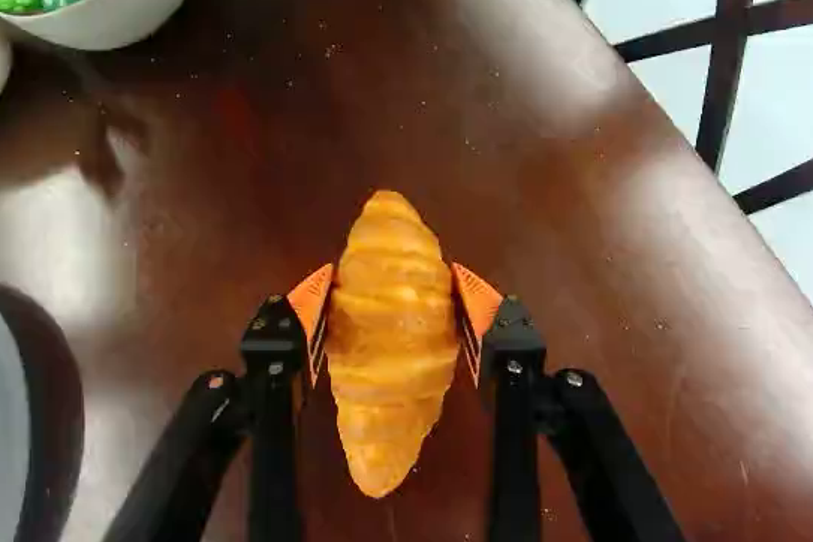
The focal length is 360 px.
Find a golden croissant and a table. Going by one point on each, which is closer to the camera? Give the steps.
Golden croissant: pixel (388, 376), depth ≈ 15.4 cm
Table: pixel (617, 345), depth ≈ 19.8 cm
Depths: 15.4 < 19.8
Closer: golden croissant
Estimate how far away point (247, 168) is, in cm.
25.9
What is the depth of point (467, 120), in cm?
25.0
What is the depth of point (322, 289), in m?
0.170
